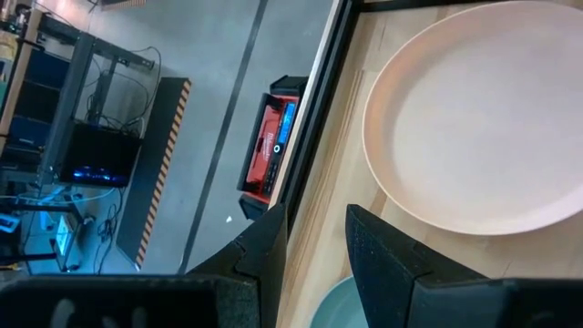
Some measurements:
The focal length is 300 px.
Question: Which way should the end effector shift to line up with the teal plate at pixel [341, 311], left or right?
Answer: right

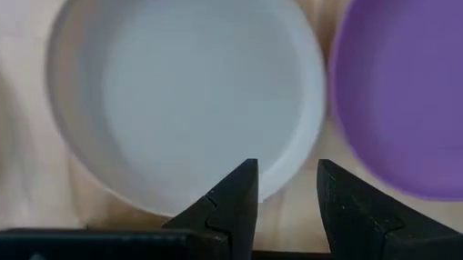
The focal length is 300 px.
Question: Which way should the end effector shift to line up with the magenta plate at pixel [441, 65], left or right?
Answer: right

